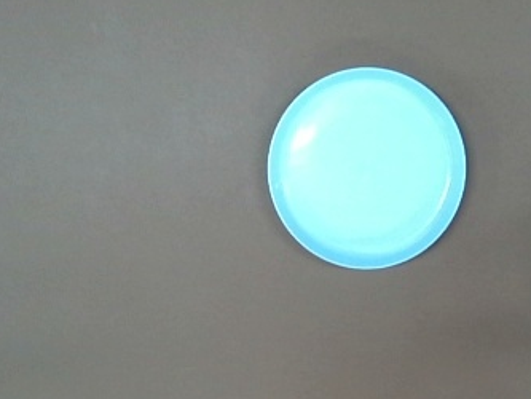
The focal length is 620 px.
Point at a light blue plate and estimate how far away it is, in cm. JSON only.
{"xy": [367, 150], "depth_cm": 58.3}
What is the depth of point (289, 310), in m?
0.63
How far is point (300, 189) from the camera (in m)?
0.59
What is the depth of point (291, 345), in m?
0.63
